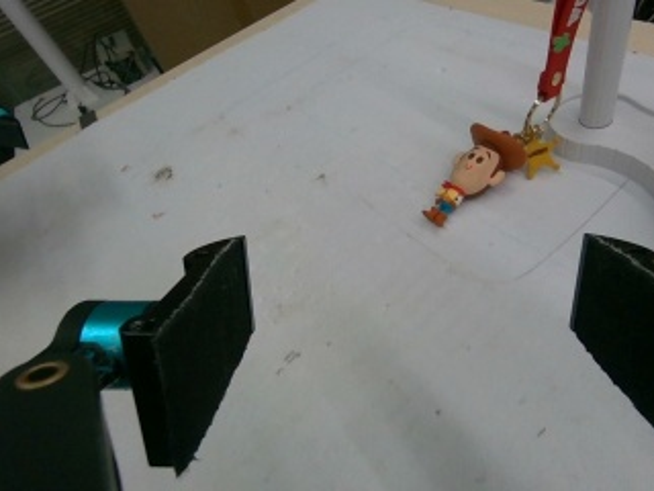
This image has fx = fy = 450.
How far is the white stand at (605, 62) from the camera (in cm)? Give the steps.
Physical span ≈ 1.9 cm
Opposite edges: (588, 61), (623, 65)
Span in pixels = sqrt((623 - 588)^2 + (65 - 61)^2) = 35 px
Distance from the camera = focal length * physical span / span in pixels = 450 * 1.9 / 35 = 24.4 cm
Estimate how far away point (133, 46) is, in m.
1.928
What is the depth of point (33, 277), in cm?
34.1
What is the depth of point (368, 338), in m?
0.234
